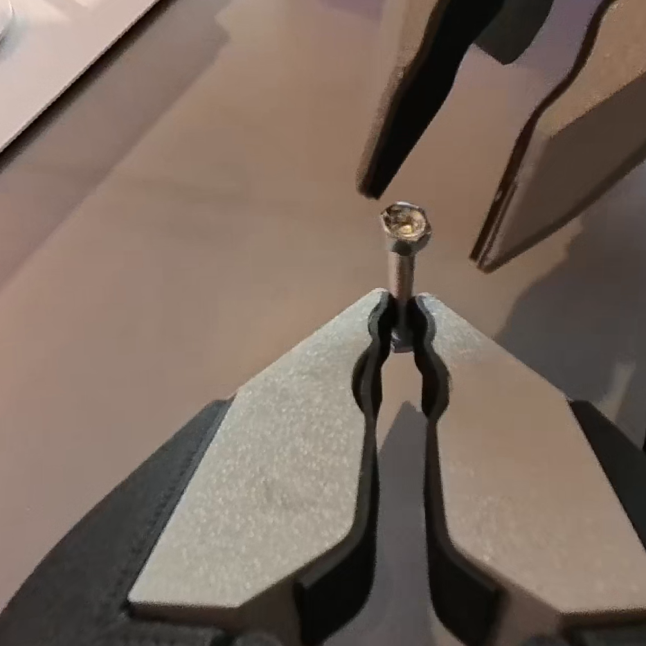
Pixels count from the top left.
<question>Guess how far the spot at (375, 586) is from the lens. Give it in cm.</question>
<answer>15.1</answer>
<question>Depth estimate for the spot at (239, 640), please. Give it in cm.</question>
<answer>6.1</answer>
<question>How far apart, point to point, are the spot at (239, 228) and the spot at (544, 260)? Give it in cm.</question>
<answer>11.6</answer>
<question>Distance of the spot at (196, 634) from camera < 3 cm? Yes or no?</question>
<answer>no</answer>
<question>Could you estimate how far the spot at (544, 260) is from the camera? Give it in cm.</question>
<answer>19.8</answer>
